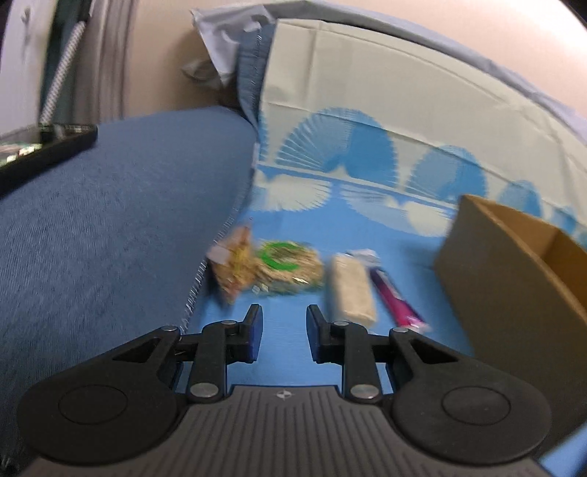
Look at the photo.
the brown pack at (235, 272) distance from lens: 25.1 centimetres
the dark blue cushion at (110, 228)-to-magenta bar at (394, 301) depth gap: 18.2 centimetres
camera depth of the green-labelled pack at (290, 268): 29.6 centimetres
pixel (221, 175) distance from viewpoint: 27.9 centimetres
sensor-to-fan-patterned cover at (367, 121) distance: 53.4 centimetres
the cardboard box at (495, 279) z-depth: 23.2 centimetres
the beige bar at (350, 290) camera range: 27.1 centimetres
